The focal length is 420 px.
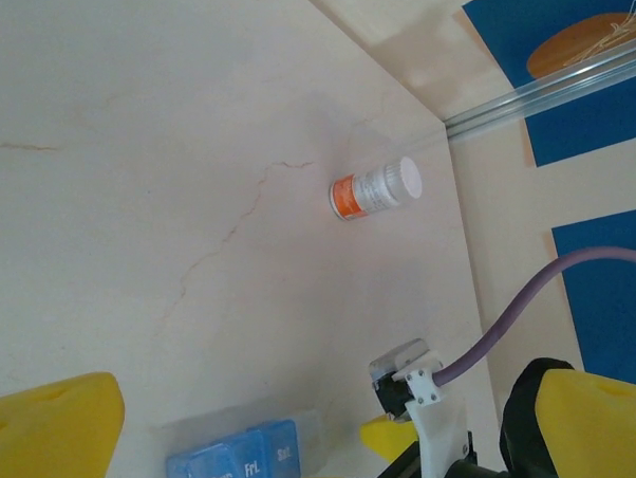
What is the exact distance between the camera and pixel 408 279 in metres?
0.51

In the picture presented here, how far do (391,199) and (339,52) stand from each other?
0.23 m

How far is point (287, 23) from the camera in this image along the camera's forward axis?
0.43 meters

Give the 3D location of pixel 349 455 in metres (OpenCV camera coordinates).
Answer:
(0.026, 0.182, 0.349)

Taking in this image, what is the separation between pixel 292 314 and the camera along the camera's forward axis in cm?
33.6

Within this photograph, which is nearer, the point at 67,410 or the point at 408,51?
the point at 67,410

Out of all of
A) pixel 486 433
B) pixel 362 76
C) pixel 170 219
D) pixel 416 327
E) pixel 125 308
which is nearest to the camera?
pixel 125 308

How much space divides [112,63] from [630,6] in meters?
0.66

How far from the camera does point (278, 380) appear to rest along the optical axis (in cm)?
30.8

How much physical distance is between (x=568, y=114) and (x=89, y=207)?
0.75 metres

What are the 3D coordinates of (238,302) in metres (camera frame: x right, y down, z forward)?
(-0.057, 0.045, 0.296)

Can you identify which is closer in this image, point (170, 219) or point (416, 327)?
point (170, 219)

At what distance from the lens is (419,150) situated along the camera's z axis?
25.27 inches

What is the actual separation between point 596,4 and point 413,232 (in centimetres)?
39.3

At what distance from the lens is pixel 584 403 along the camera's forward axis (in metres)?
0.08

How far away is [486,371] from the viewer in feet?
2.11

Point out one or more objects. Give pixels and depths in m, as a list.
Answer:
- pill box (231,465): 0.237 m
- white cap (406,179): 0.374 m

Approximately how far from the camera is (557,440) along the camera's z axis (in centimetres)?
9.0
